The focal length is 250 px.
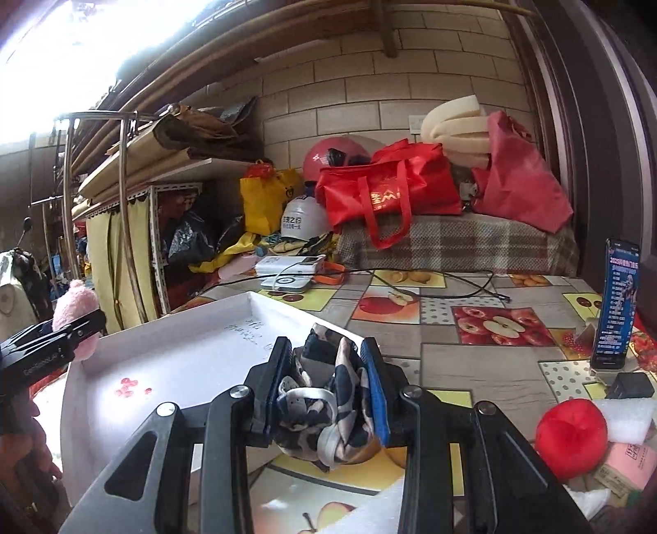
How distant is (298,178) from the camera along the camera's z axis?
978mm

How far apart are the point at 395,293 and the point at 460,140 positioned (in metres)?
0.525

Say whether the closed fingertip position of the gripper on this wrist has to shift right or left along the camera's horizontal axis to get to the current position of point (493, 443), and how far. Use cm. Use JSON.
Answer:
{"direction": "right", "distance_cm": 4.6}

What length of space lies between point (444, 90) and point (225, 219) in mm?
1055

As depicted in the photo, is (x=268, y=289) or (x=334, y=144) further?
(x=334, y=144)

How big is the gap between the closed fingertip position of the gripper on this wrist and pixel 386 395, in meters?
0.056

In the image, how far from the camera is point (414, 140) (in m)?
0.848

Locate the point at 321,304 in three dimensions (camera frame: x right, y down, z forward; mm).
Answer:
(-7, 45, 435)

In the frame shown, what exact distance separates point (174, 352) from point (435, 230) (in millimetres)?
639

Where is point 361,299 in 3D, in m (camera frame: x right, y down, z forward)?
(0.064, 0.036, 0.445)

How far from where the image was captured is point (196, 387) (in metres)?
0.226

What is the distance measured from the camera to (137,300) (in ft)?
2.367

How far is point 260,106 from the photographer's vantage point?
3.292ft

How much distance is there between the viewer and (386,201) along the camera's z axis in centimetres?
62.0

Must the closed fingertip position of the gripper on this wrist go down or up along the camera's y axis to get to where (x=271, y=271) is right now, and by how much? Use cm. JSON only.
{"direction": "up", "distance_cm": 5.2}

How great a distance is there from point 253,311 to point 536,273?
0.636 metres

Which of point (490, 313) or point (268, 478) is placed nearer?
point (268, 478)

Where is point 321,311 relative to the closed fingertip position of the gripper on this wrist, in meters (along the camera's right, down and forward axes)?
(-0.007, 0.018, 0.281)

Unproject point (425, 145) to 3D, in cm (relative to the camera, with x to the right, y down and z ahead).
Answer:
(28.4, -37.7, 60.7)

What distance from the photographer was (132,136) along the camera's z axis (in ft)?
1.979

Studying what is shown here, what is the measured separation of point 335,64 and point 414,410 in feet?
4.123

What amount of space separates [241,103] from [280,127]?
0.234 meters

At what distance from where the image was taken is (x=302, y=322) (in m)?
0.315

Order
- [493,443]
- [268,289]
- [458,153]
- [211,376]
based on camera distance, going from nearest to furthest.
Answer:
[493,443] < [211,376] < [268,289] < [458,153]

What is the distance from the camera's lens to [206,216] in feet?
3.188

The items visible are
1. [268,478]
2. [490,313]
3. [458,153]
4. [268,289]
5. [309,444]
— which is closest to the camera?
[309,444]

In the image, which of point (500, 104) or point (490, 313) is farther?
point (500, 104)
